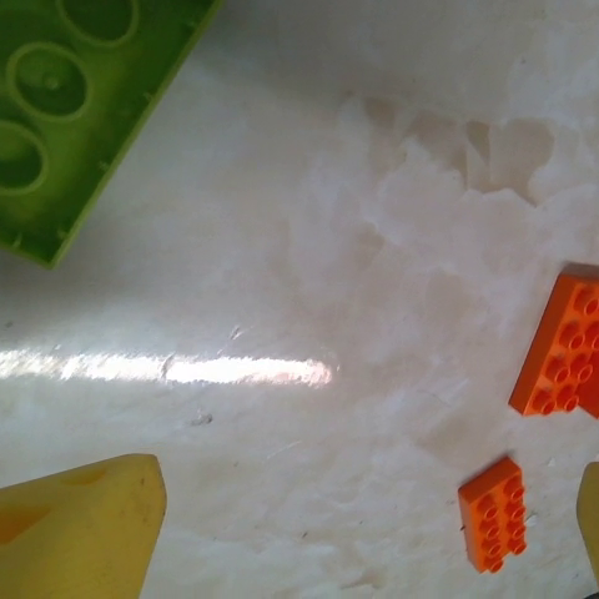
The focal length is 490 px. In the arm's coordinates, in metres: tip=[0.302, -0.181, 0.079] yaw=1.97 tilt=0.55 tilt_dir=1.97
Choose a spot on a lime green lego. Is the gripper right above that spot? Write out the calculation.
Lime green lego: at (75, 71)
Going straight down, the gripper lands at: (256, 338)
Offset right in the image ≈ -0.031 m
Offset up in the image ≈ 0.072 m
Image right, in the arm's axes = (cos(yaw), sin(yaw)) = (cos(1.97), sin(1.97)) = (-0.389, 0.921)
Image up, in the arm's axes = (-sin(yaw), cos(yaw)) = (-0.921, -0.389)
Move = offset right × image right + offset up × image up = -0.031 × (-0.389, 0.921) + 0.072 × (-0.921, -0.389) = (-0.054, -0.057) m
Goal = tip + move = (0.302, -0.181) + (-0.054, -0.057) = (0.248, -0.238) m
Length of the move = √((-0.054)² + (-0.057)²) = 0.079 m
Lined up (within 0.02 m)? 0.079 ≥ 0.02, so no
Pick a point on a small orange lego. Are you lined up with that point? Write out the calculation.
Small orange lego: at (492, 498)
Going straight down, the gripper lands at: (256, 338)
Offset right in the image ≈ 0.100 m
Offset up in the image ≈ -0.111 m
Image right, in the arm's axes = (cos(yaw), sin(yaw)) = (cos(1.97), sin(1.97)) = (-0.389, 0.921)
Image up, in the arm's axes = (-sin(yaw), cos(yaw)) = (-0.921, -0.389)
Move = offset right × image right + offset up × image up = 0.100 × (-0.389, 0.921) + (-0.111) × (-0.921, -0.389) = (0.063, 0.135) m
Goal = tip + move = (0.302, -0.181) + (0.063, 0.135) = (0.365, -0.046) m
Length of the move = √(0.063² + 0.135²) = 0.149 m
Lined up (within 0.02 m)? 0.149 ≥ 0.02, so no
